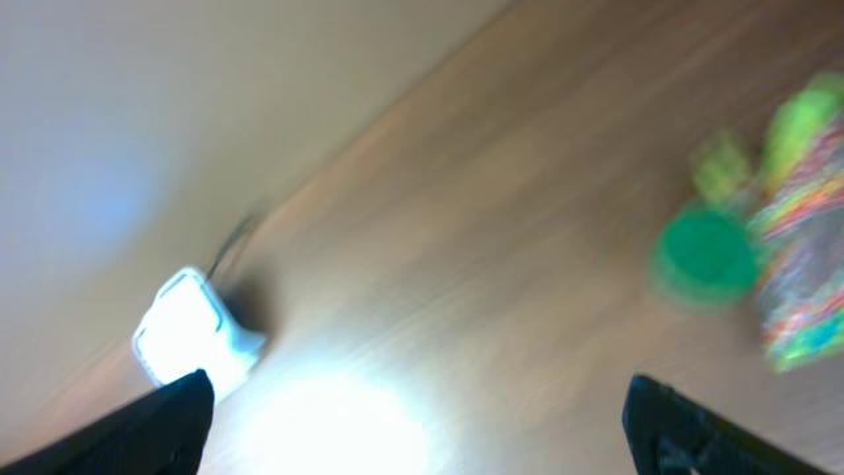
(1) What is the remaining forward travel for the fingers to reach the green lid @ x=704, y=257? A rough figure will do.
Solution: About 23 centimetres.
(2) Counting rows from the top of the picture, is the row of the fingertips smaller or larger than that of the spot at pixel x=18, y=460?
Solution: Smaller.
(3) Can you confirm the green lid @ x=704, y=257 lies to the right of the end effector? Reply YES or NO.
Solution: YES
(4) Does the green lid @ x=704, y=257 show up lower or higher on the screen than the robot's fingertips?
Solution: Higher.
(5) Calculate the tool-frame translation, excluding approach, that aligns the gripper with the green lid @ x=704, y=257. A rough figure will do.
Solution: 23 centimetres to the right, 9 centimetres down.
